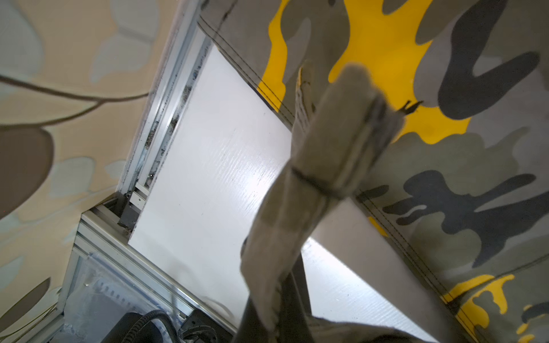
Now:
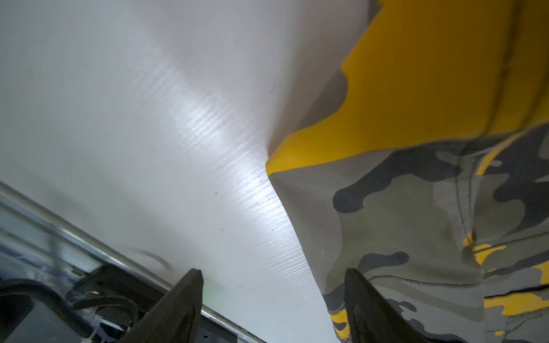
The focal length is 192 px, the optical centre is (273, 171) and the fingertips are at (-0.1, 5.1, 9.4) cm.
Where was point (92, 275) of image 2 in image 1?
[189, 316]
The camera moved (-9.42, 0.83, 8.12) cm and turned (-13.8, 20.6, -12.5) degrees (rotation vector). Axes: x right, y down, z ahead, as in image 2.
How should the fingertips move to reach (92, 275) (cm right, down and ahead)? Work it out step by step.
Match in image 1: (189, 316)
Lens distortion: small, but non-square pixels can throw off triangulation
Depth ≈ 18.2 cm
Right of the camera ≈ -17.3 cm
Down from the camera ≈ 9.3 cm
From the fingertips = (right, down, depth) - fingertips = (-17.3, 9.3, 18.2) - (-0.1, 5.1, 9.4) = (-17.2, 4.2, 8.8) cm
Would the fingertips close on that exact spot? no
